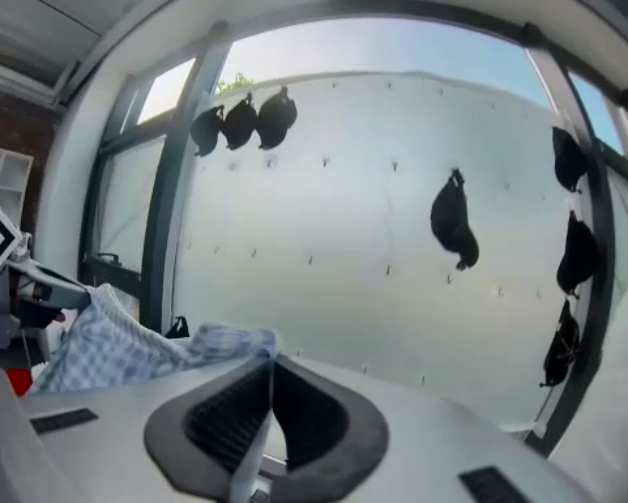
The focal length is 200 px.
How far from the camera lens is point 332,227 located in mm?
600

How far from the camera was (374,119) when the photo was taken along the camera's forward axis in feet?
1.97

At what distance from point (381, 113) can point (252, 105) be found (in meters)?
0.48

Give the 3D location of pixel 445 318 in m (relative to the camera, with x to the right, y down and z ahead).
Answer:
(0.388, 0.184, 0.524)

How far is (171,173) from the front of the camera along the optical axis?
2.116ft

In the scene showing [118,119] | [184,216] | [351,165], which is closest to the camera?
[351,165]

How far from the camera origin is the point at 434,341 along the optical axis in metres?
0.53

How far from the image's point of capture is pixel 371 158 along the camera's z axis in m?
0.59

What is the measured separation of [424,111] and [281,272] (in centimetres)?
72.3

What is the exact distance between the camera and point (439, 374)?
0.51m

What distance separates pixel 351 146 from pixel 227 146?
18.40 inches

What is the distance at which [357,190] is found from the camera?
23.39 inches

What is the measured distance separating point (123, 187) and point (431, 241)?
147.5 centimetres

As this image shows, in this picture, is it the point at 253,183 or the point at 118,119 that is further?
the point at 118,119

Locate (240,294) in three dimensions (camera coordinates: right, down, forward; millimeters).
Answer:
(-249, 149, 637)

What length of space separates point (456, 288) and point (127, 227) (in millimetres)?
1406

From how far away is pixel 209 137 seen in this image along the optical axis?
0.68 metres

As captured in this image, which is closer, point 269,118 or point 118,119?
point 269,118

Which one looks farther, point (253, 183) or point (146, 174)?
point (146, 174)

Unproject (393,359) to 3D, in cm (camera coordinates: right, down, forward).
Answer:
(24.8, 31.6, 54.1)

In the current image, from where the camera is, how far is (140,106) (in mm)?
911

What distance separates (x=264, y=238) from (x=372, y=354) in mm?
498

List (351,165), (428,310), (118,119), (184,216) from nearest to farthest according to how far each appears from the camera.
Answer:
(428,310)
(351,165)
(184,216)
(118,119)
